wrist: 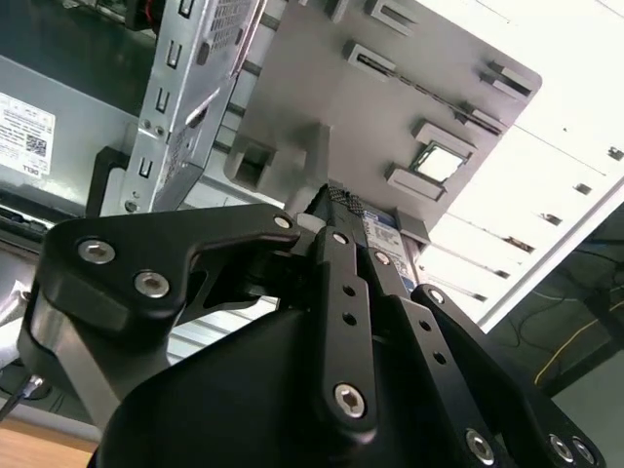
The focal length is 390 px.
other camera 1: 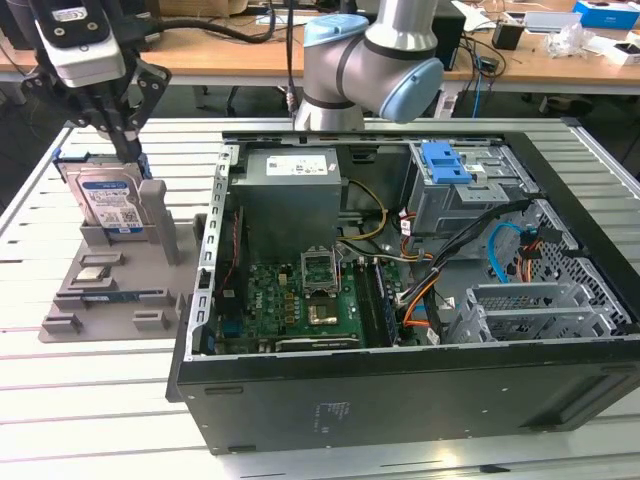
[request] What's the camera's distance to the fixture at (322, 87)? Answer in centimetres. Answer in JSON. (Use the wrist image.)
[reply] {"answer_cm": 33.2}
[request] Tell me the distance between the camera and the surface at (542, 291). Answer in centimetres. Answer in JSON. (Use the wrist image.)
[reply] {"answer_cm": 147.3}
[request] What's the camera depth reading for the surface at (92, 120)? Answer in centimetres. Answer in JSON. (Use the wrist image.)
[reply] {"answer_cm": 20.0}
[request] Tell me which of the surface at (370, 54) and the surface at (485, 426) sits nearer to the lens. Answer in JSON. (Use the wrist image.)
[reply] {"answer": "surface at (485, 426)"}
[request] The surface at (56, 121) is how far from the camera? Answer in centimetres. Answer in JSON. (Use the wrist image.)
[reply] {"answer_cm": 20.1}
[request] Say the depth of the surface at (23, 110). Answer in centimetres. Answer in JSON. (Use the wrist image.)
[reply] {"answer_cm": 19.8}
